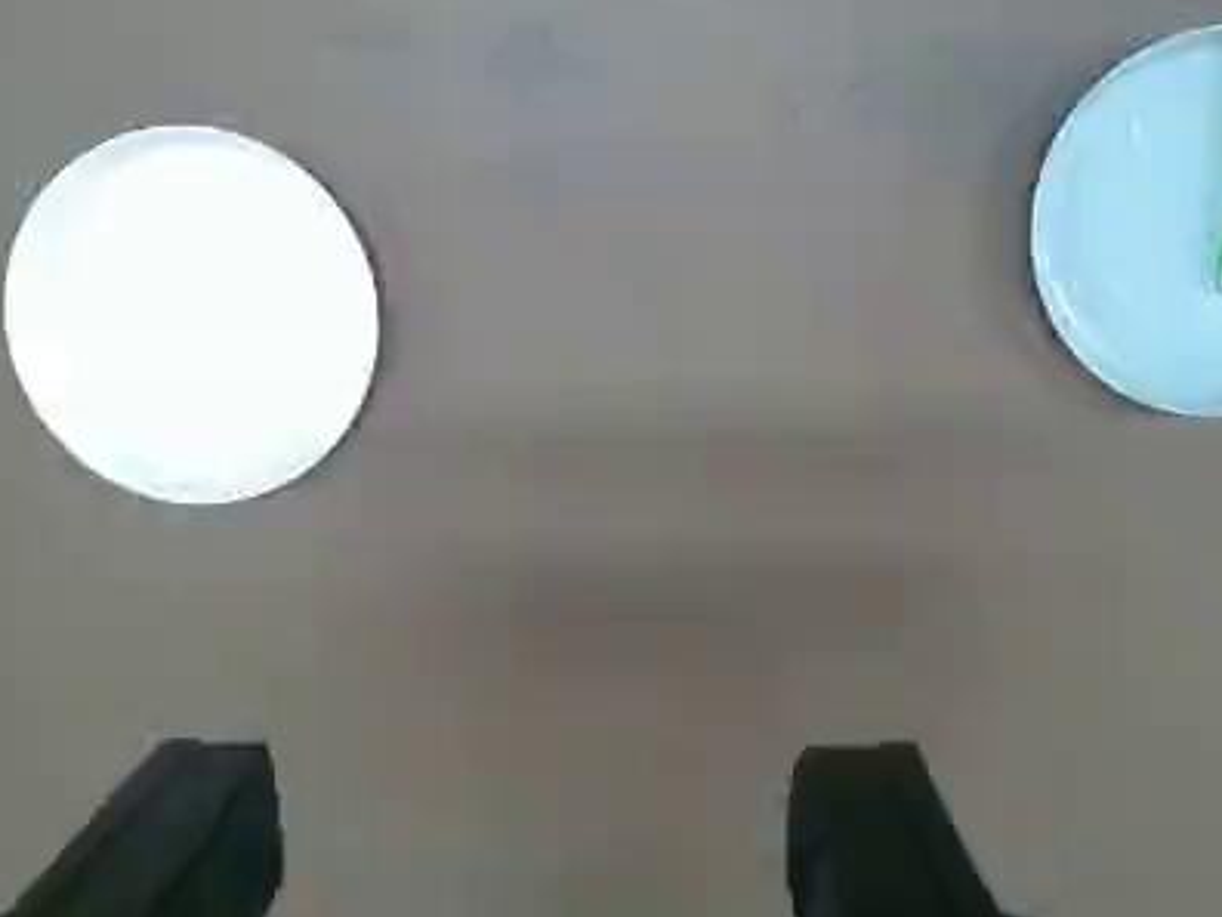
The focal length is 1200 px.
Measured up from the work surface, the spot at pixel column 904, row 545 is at 0 millimeters.
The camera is 590 millimeters above the work surface.
